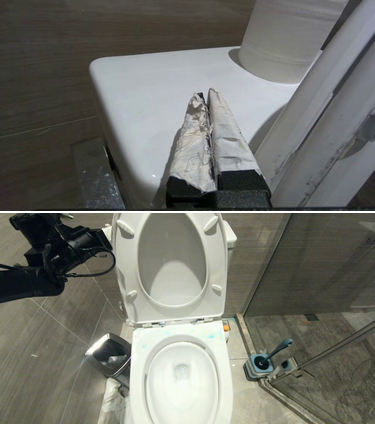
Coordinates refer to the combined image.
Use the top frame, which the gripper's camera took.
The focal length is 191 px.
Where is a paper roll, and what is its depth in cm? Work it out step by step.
Location: (287, 38)
Edges: (249, 20), (322, 45)
Span in pixels = sqrt((322 - 249)^2 + (45 - 20)^2) = 77 px
Real span ≈ 8.3 cm
Distance from the camera = focal length * real span / span in pixels = 191 * 8.3 / 77 = 20.6 cm
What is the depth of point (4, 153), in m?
0.316
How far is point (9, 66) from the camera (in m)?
0.243
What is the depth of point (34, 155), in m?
0.350
